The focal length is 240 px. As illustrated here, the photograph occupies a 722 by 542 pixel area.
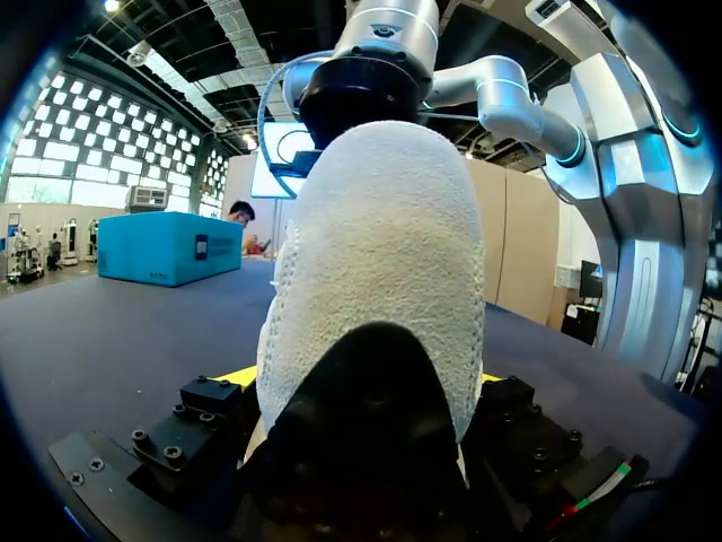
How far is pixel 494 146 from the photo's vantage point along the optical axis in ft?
13.671

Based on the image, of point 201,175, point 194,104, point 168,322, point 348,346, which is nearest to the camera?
point 348,346

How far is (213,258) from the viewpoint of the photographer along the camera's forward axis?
503 mm

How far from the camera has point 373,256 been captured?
62mm

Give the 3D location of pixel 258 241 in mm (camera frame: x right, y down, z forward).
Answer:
(-893, -317, 1984)

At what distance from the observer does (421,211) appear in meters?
0.065

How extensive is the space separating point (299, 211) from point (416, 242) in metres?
0.036

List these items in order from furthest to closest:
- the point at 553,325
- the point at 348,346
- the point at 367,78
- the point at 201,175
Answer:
the point at 201,175 → the point at 553,325 → the point at 367,78 → the point at 348,346

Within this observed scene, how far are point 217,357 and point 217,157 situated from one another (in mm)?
6860

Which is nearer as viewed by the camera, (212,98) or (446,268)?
(446,268)

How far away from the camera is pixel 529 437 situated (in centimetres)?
4.1

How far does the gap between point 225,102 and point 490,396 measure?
5914mm

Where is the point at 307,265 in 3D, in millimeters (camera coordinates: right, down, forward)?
(-14, -3, 64)

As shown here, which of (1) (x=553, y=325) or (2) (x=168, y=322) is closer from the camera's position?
(2) (x=168, y=322)

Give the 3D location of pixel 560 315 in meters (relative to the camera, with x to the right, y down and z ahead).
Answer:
(2.273, 0.440, 1.961)

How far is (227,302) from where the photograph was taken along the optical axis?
31.0 cm

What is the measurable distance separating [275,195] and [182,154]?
521.9 cm

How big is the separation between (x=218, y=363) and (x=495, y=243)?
101.47 inches

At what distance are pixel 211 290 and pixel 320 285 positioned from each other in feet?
1.274

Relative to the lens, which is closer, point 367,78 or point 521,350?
point 367,78

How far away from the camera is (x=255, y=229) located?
2.036 meters

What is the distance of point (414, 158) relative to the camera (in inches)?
2.73

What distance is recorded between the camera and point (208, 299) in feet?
1.010
